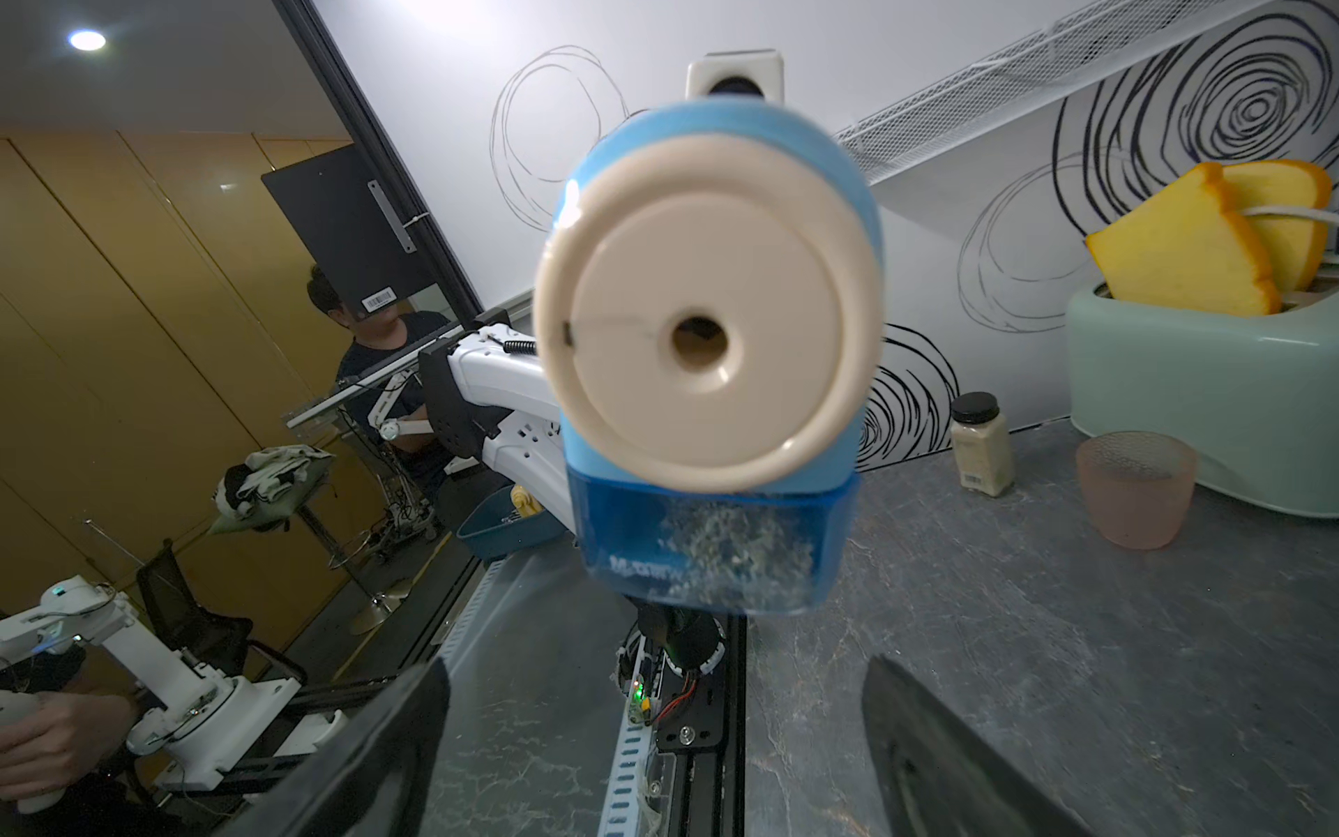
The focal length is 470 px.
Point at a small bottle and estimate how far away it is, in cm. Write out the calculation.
Location: (983, 451)
Endpoints: (972, 393), (990, 495)
Size in the image = sqrt((990 - 972)**2 + (495 - 393)**2) = 104 px
Real size ~ 11.2 cm
Depth = focal length * real size / size in the image = 470 * 11.2 / 104 = 50.6 cm
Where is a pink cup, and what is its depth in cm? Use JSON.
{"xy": [1137, 469], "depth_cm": 40.5}
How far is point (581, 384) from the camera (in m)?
0.069
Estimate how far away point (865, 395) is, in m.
0.065
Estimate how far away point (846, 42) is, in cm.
51.4
